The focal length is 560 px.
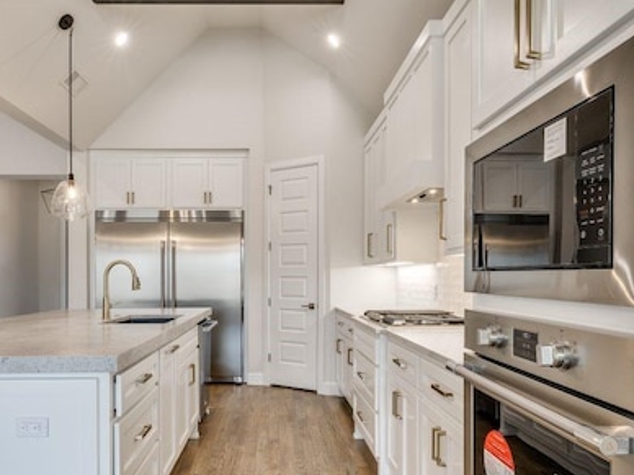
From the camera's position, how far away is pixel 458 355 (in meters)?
1.95

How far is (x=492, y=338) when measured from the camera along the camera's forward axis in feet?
4.43

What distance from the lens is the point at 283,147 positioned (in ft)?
19.7

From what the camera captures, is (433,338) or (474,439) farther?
(433,338)

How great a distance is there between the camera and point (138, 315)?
3644mm

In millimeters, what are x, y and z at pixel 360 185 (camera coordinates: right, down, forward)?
(410, -495, 5646)

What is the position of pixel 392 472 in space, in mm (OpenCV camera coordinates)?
(406, 1269, 2932)

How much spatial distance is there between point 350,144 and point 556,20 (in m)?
4.56

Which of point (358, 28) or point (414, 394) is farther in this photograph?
point (358, 28)

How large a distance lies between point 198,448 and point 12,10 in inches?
121

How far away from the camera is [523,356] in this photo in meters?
1.21

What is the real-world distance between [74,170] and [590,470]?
5.91 meters

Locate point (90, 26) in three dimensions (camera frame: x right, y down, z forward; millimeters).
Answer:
(-1808, -1659, 4513)

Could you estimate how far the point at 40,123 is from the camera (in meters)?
4.80

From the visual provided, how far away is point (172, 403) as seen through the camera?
113 inches

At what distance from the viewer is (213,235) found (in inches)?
236

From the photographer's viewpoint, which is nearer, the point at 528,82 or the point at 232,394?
the point at 528,82

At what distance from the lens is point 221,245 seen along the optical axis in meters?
5.99

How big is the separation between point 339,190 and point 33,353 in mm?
4108

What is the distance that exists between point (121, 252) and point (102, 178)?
2.68 ft

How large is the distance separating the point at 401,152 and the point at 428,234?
78cm

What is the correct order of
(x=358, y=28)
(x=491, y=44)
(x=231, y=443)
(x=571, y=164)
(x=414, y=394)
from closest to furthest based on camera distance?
(x=571, y=164) → (x=491, y=44) → (x=414, y=394) → (x=231, y=443) → (x=358, y=28)

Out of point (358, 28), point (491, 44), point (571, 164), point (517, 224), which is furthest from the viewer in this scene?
point (358, 28)
